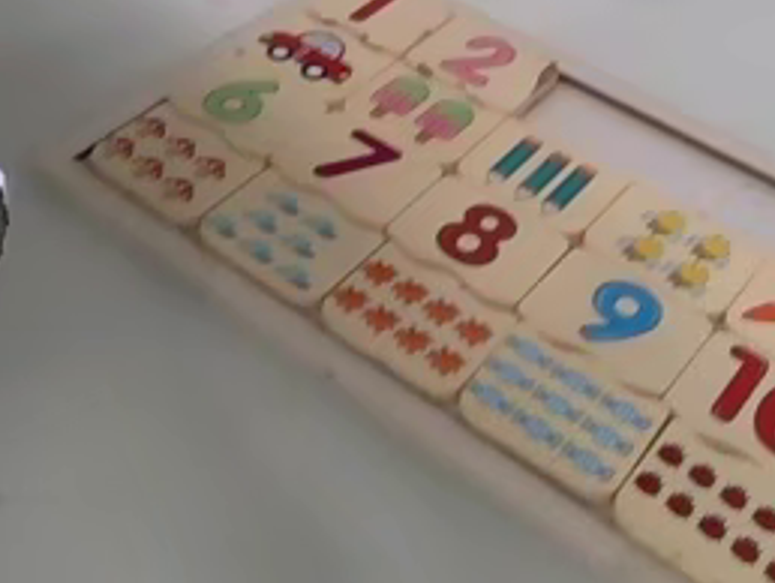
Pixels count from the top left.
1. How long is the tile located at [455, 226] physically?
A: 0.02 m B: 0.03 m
B
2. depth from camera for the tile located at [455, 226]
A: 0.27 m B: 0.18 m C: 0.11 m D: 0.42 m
A
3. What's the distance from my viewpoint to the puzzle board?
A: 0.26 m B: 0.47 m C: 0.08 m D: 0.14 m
A
